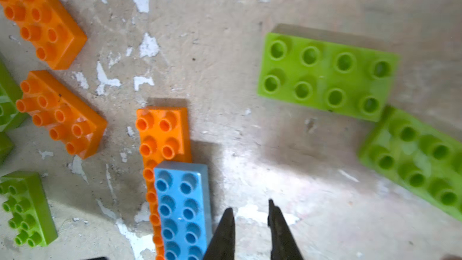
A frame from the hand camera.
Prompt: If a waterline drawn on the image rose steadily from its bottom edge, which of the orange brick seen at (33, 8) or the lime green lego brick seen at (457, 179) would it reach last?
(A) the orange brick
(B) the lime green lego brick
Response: A

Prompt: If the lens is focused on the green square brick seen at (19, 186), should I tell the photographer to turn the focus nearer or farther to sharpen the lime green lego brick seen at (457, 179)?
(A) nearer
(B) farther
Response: A

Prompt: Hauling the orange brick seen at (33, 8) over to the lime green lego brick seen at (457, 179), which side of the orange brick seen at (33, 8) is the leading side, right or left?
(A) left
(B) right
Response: B

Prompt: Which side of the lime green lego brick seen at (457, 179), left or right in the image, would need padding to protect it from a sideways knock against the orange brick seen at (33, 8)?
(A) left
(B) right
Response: A

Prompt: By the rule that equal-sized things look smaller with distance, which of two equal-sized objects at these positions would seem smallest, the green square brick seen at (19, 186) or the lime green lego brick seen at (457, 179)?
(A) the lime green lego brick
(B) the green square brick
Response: B

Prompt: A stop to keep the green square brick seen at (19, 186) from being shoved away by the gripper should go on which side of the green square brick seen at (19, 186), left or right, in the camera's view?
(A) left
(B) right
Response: A

